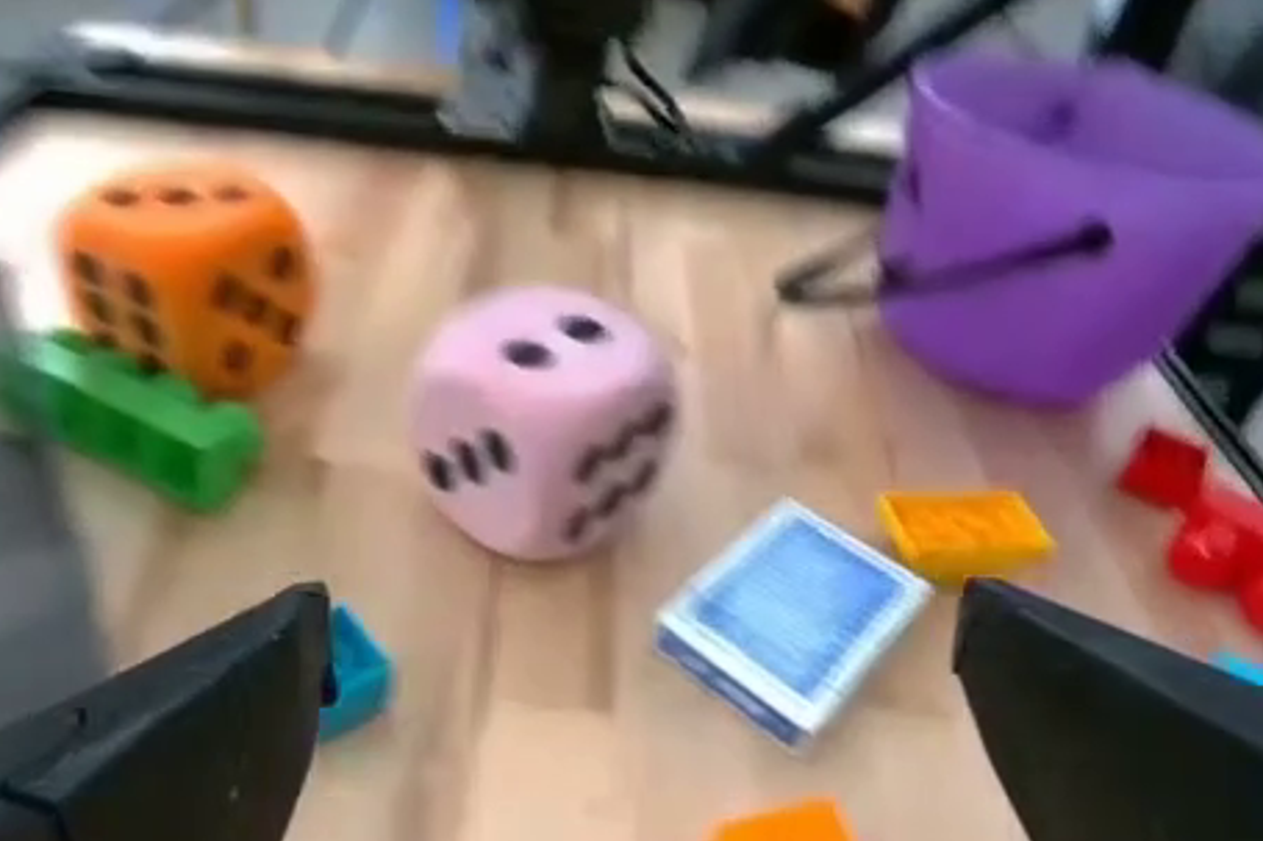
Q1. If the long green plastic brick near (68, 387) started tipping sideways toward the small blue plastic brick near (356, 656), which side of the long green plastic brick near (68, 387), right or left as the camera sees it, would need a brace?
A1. right

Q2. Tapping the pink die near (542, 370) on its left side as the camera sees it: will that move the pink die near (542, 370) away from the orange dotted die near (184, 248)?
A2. yes

